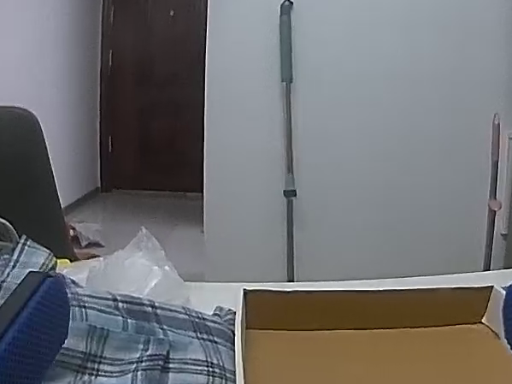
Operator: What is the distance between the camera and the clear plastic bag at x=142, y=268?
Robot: roughly 0.454 m
